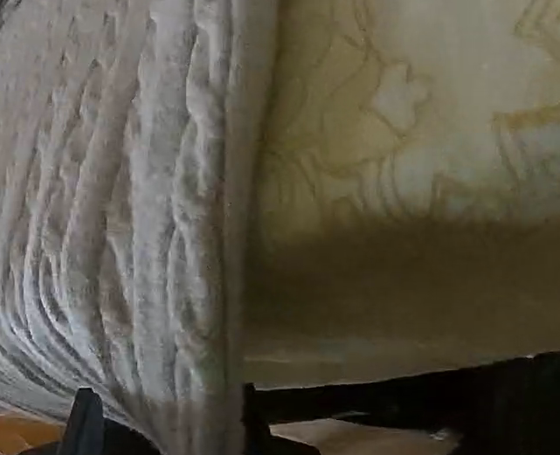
Could you tell me how far apart point (291,164) and the yellow bedspread at (559,6) really are in cm? Tell me briefly. Answer: My estimate is 4.4cm.
How much is the distance from point (182,217) to point (224,22) in cm? Tell me briefly. Answer: About 3.5cm, straight-line.
Let me know the depth of point (78,213). Report lengths in cm. Tell me briefly. Answer: Around 9.7cm.
How far is point (53,244) away from point (187,257) in cm? Tell me briefly. Answer: Just about 4.2cm.
I want to know how far point (231,388) is from the camera. Report lengths in cm. Tell me briefly. Answer: Looks like 8.2cm.
How far is point (78,213) to point (231,388) in cm? Tell me briefly. Answer: approx 4.5cm
Given the yellow bedspread at (559,6) and point (224,22), return the one closer to the camera. Tell me briefly. Answer: Going with the yellow bedspread at (559,6).
